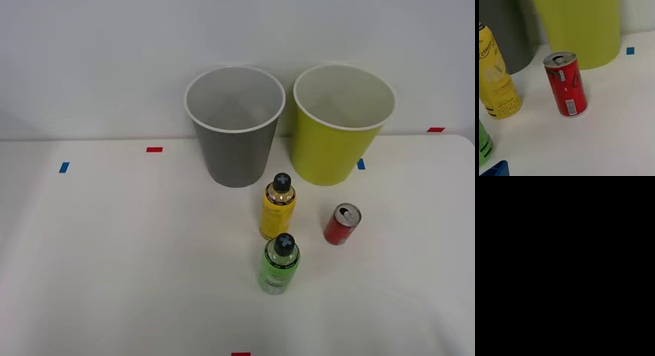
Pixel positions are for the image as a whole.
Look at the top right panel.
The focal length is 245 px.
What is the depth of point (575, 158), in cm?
35.2
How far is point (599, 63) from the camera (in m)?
0.549
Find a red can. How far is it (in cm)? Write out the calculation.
Location: (565, 84)
Edge pixels: (558, 52), (573, 116)
Apparent size = sqrt((573 - 558)^2 + (116 - 52)^2) = 66 px
Physical size: about 11.1 cm
Depth = focal length * physical size / apparent size = 245 * 11.1 / 66 = 41.2 cm
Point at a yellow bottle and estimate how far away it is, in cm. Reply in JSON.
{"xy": [486, 71], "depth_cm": 39.4}
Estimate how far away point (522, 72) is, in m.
0.589
